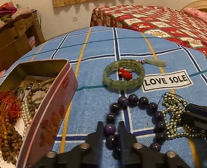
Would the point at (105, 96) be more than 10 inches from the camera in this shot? No.
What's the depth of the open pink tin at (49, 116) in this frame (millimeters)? 110 millimeters.
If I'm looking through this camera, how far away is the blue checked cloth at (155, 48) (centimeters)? 22.1 centimeters.
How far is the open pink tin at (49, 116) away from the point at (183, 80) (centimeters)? 20.5 centimeters.
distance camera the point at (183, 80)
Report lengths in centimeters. 15.3 centimeters.
